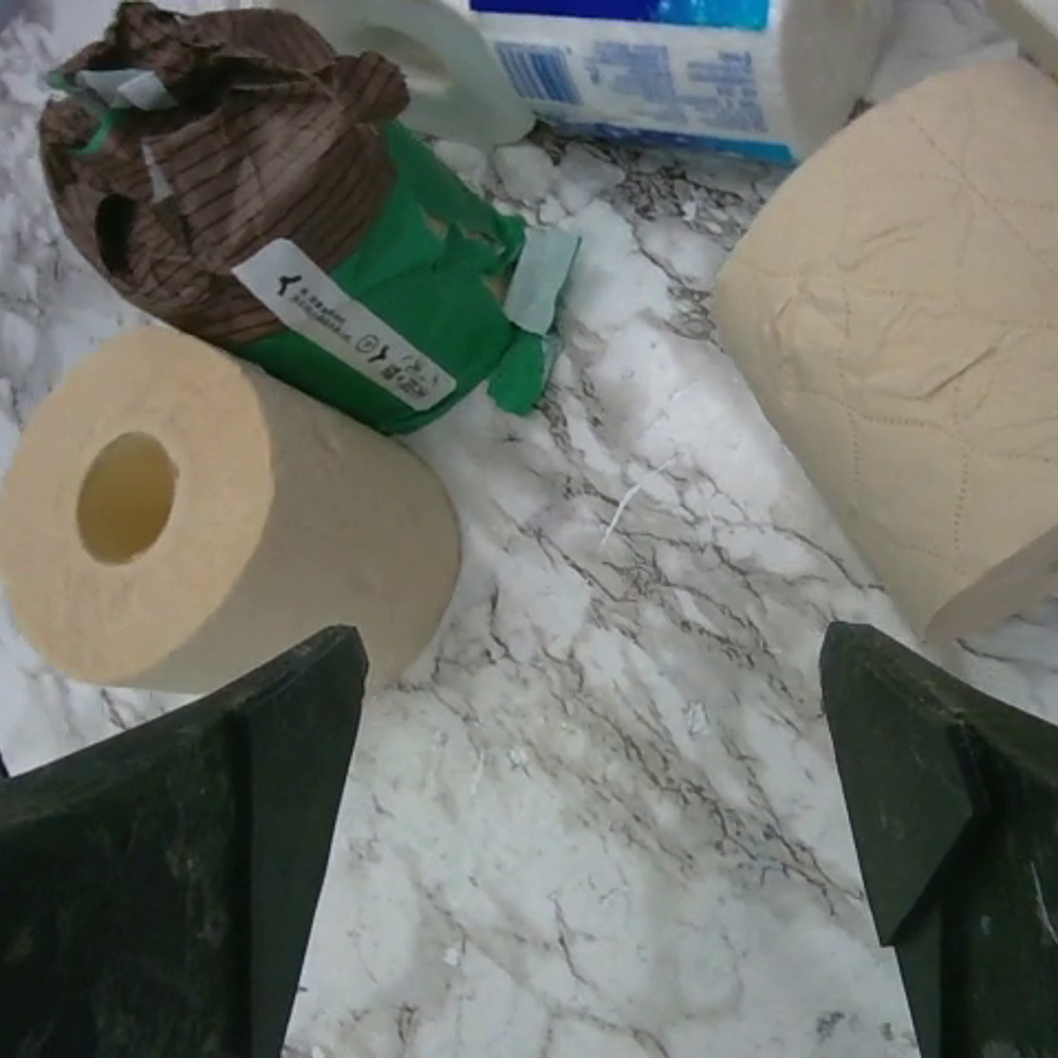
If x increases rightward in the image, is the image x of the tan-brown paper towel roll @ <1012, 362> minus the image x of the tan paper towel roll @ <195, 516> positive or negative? Positive.
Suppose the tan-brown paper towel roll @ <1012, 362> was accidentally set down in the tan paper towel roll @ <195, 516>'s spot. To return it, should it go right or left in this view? Right.
